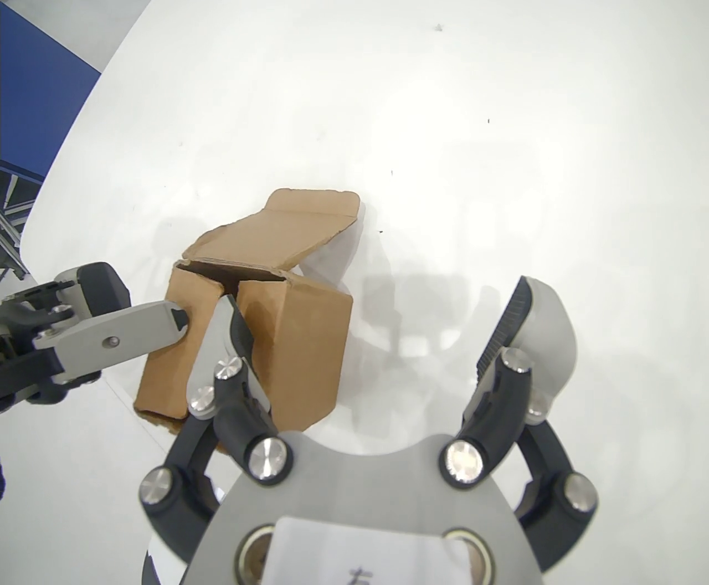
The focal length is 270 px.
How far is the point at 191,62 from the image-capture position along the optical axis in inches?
11.88

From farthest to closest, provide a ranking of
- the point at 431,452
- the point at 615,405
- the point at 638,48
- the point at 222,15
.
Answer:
the point at 222,15 > the point at 638,48 > the point at 615,405 > the point at 431,452

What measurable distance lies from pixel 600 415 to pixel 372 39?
1.087 ft

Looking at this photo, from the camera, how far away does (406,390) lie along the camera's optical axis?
0.561 ft

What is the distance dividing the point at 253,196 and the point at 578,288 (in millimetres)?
248

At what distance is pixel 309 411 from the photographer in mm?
151

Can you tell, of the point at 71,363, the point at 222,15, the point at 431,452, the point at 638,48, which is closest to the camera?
the point at 431,452

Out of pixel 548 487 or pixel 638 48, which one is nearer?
pixel 548 487

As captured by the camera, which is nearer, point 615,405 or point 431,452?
point 431,452

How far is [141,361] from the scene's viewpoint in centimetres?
23.8

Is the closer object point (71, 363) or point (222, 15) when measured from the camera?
point (71, 363)

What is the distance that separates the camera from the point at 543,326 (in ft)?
0.258

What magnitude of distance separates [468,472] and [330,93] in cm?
27.9

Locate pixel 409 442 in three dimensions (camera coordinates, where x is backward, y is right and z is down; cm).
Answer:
(-16.6, 3.1, 9.8)

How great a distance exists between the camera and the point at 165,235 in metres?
0.256

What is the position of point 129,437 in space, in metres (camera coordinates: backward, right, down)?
(-0.225, -0.208, 0.137)

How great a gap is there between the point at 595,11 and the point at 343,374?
1.098ft

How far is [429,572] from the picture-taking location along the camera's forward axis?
42mm

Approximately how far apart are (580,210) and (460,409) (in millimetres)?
142

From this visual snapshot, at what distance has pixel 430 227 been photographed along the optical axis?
185 millimetres

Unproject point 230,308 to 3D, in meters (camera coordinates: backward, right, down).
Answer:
(-0.102, -0.050, 0.009)

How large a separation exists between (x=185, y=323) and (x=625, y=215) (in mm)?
250

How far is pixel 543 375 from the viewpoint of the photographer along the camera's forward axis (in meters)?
0.077
